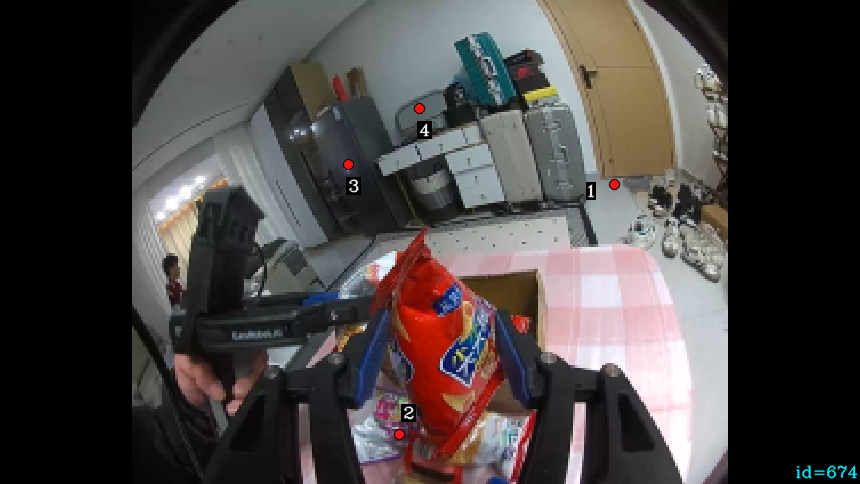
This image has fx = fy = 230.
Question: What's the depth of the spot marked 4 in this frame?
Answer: 2.03 m

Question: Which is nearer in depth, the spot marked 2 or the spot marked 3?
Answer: the spot marked 2

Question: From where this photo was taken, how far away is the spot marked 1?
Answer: 1.71 m

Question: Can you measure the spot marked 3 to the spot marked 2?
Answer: 2.54 m

